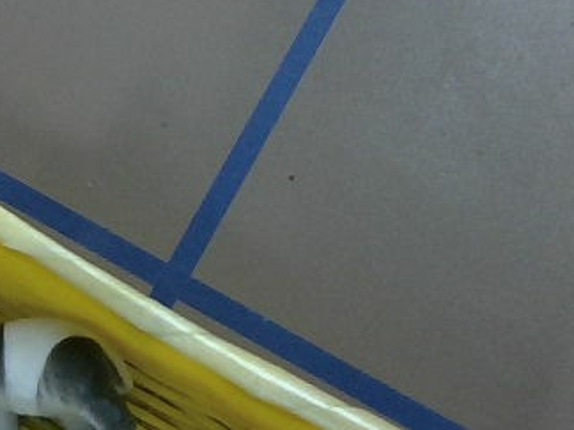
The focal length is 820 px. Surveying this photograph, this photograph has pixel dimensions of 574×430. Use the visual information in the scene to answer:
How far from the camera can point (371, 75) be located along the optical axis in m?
0.304

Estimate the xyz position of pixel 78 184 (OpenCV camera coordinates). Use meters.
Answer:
(-0.075, -0.011, 0.290)

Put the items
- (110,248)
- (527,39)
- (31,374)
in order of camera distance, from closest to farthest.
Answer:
(31,374) → (110,248) → (527,39)

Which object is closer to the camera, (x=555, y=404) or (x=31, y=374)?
(x=31, y=374)

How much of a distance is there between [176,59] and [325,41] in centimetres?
5.6

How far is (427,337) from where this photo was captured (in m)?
0.296

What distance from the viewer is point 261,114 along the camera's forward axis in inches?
11.78

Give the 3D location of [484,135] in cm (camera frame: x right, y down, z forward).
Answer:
(7.2, -3.0, 30.6)

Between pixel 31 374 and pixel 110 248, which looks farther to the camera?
pixel 110 248

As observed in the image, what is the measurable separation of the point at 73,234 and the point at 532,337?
166mm

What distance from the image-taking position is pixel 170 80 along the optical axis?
0.975 ft

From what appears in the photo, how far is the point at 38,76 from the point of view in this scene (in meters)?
0.293

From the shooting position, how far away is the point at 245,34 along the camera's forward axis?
0.301m

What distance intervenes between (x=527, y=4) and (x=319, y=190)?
4.21 inches

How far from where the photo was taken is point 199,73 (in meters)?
0.298

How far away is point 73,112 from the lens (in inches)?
11.53

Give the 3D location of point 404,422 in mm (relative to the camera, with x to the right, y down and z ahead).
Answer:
(40, 71, 293)

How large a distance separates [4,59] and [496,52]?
18.4 centimetres

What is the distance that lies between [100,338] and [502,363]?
0.461 feet

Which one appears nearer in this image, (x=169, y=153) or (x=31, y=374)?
(x=31, y=374)

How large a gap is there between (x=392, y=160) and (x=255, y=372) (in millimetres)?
120

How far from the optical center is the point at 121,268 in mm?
289

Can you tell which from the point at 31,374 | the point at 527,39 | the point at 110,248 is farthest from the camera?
the point at 527,39
